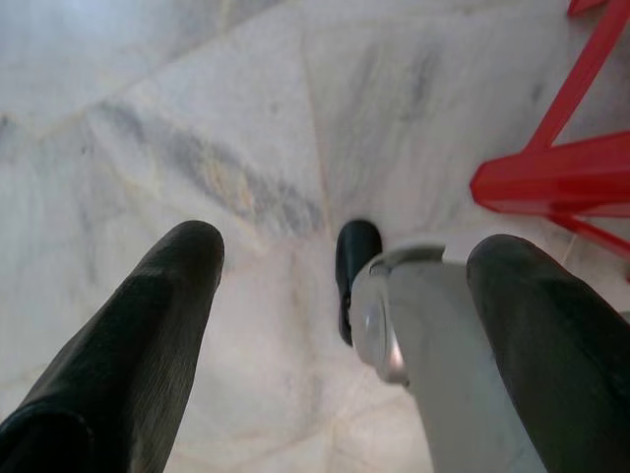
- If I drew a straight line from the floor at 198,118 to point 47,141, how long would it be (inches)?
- 9.4 inches.
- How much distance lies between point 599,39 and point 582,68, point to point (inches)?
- 1.3 inches.
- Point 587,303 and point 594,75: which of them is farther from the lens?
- Point 594,75.
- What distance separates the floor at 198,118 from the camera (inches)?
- 23.4 inches.
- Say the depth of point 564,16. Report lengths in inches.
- 22.3 inches.
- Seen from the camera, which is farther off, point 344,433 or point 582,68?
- Point 344,433.
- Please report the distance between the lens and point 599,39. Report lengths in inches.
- 18.1 inches.
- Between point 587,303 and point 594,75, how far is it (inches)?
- 20.2 inches.
